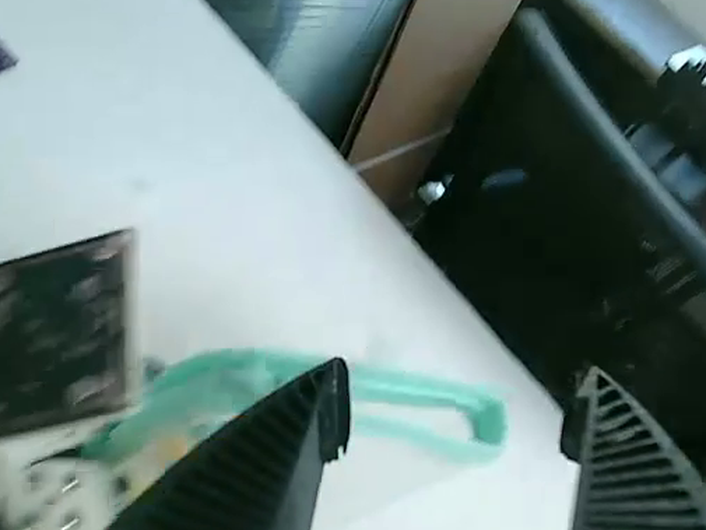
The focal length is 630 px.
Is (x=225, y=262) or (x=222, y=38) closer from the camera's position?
(x=225, y=262)

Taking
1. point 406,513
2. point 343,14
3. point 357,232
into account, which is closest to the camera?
point 406,513

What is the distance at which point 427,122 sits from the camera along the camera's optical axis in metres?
1.361

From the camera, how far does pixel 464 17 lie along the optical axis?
112.7cm

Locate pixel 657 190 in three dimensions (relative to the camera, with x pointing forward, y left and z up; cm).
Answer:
(52.7, -26.2, 6.4)

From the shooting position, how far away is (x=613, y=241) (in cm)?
58.8

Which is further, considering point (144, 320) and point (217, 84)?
point (217, 84)

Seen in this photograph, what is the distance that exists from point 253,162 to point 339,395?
0.443 meters

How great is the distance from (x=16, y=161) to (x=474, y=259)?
1.589 ft

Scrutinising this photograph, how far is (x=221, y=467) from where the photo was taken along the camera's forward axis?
0.099 metres

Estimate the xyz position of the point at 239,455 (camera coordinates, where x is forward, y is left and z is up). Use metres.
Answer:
(0.103, 0.018, -0.031)

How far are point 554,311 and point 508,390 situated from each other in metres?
0.194

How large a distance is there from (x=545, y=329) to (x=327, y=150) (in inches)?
12.48

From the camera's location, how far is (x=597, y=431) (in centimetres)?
10.8

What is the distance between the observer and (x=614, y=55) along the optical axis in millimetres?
1172

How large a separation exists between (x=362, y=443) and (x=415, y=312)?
134 mm

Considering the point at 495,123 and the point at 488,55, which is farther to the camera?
the point at 488,55

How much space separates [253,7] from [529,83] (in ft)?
1.661

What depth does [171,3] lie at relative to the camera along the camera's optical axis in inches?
24.78

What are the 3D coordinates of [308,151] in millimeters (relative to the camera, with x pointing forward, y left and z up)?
(588, 41, 104)

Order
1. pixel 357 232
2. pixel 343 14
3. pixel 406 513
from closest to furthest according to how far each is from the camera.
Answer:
pixel 406 513
pixel 357 232
pixel 343 14

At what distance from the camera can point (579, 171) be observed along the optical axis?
583 millimetres

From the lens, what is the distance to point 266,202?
528mm
